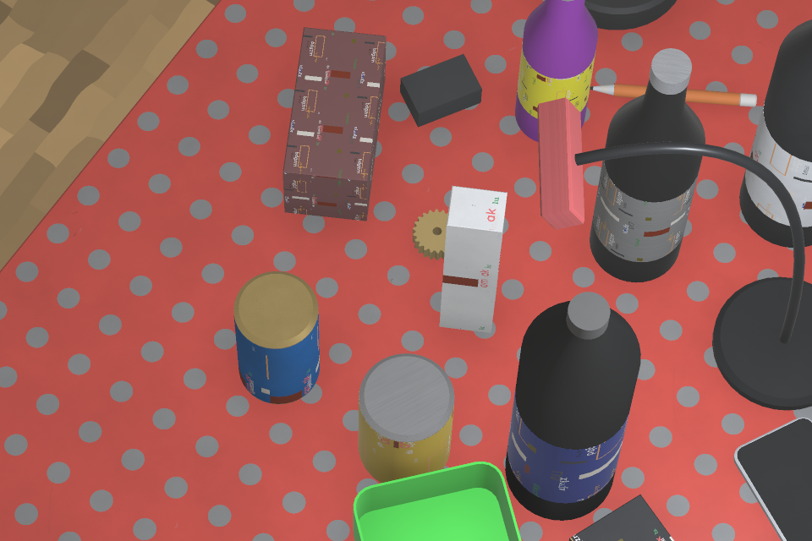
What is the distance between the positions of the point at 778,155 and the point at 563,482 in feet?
1.030

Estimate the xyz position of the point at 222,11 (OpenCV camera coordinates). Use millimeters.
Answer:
(-159, -224, 2480)

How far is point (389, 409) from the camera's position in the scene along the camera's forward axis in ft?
7.244

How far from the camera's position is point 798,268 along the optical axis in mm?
2206

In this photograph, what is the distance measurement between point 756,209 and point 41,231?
59.3 cm

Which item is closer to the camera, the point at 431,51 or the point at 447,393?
the point at 447,393

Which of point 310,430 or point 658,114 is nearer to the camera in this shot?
point 658,114

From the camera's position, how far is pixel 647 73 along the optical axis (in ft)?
8.078

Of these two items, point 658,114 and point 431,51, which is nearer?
point 658,114

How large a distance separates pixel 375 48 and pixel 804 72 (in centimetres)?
38.9

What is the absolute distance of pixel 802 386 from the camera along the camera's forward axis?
232.2 cm

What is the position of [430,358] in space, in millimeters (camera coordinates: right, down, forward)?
(20, 72, 2346)

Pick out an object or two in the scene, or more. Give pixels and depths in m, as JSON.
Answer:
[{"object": "bottle", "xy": [648, 184], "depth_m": 2.216}, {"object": "box", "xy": [334, 124], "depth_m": 2.350}]

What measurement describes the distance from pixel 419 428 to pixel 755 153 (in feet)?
1.202

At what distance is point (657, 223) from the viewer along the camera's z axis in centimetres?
227.8

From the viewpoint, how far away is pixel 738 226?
7.880 ft

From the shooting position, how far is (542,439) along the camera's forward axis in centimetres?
215.0

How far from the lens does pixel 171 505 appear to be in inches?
90.10
